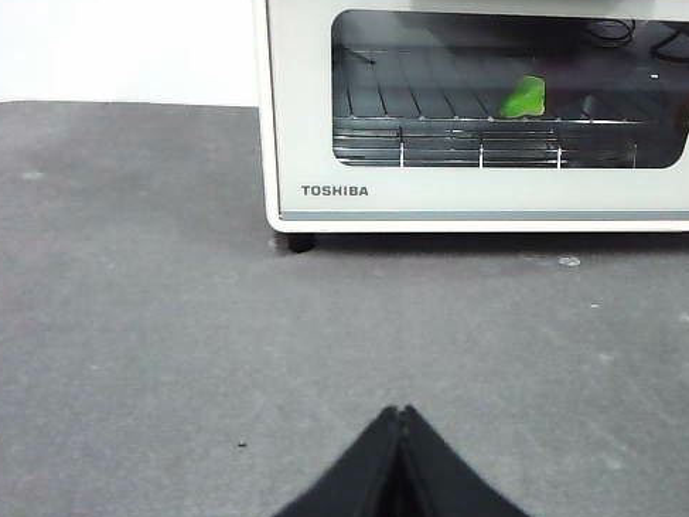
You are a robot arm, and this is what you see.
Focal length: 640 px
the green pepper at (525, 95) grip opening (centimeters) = 2.2
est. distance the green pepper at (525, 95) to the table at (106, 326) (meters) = 0.277
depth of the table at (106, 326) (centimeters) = 36.1
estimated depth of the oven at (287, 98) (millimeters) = 364
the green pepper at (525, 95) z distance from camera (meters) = 0.385
